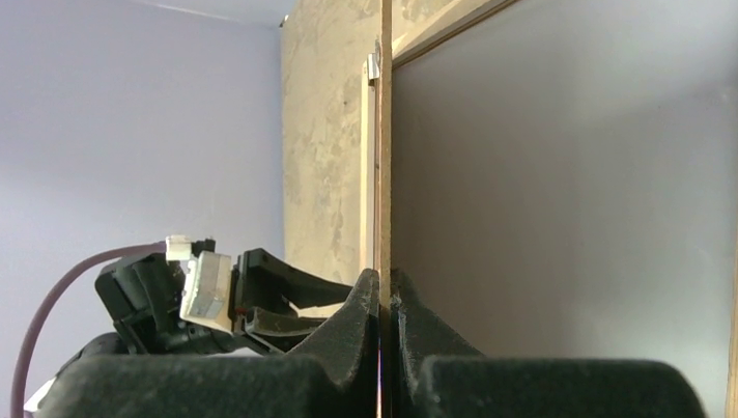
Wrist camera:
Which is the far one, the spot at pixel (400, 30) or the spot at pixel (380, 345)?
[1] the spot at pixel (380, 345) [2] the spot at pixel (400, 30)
[2]

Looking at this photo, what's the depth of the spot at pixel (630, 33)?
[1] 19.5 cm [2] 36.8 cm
[1]

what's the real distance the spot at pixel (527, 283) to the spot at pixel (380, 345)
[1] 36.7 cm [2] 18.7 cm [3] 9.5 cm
[2]

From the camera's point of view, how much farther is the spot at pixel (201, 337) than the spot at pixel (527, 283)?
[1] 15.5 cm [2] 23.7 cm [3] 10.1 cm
[1]

